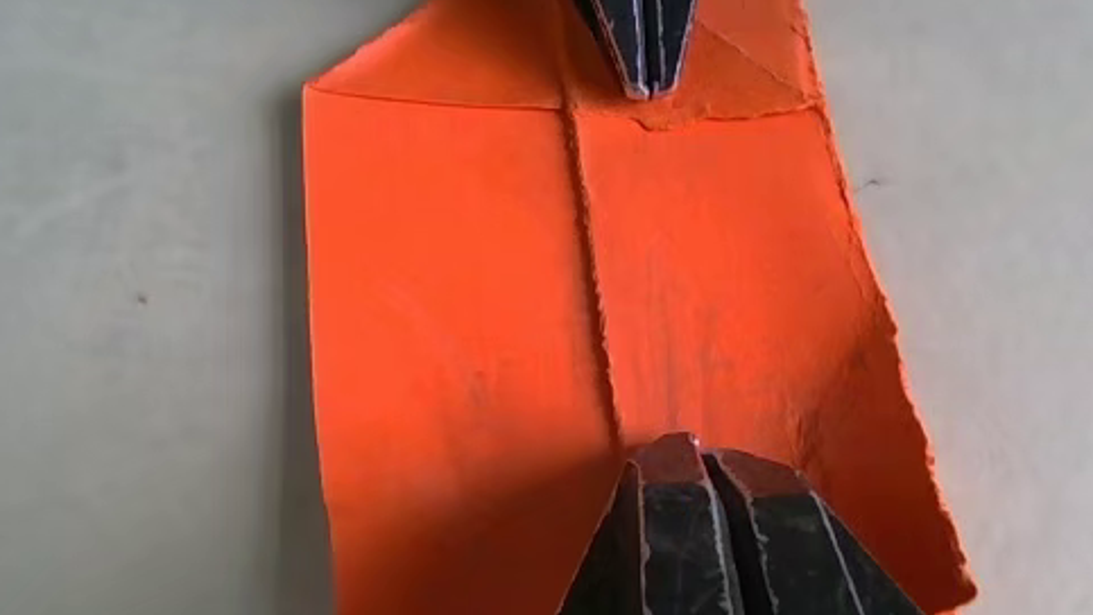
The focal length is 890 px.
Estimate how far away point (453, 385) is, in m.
0.11
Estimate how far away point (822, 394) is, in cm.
11.3
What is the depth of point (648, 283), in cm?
11.7
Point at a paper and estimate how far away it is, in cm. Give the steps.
Position in the image: (562, 270)
Edge pixels: (314, 373), (857, 221)
Apparent span = sqrt((857 - 314)^2 + (373 - 221)^2) = 564 px
Actual span: about 7.4 cm
Distance = focal length * actual span / apparent span = 890 * 7.4 / 564 = 11.7 cm
